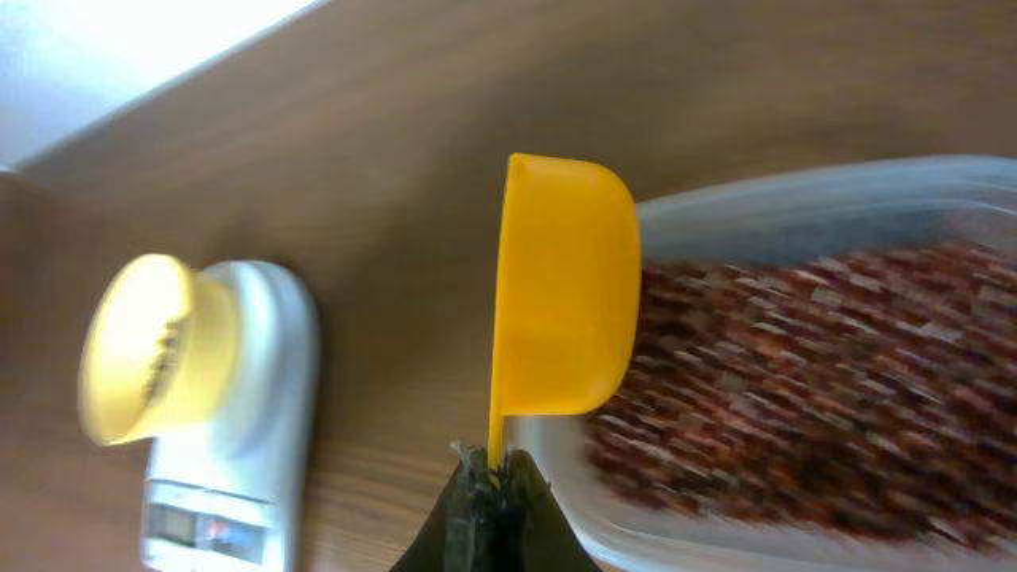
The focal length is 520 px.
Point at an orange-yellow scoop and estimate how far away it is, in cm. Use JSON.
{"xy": [566, 302], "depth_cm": 10.0}
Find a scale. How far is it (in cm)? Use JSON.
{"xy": [228, 461], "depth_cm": 33.9}
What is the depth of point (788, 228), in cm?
16.7
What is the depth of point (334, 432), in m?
0.330
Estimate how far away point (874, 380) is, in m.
0.163
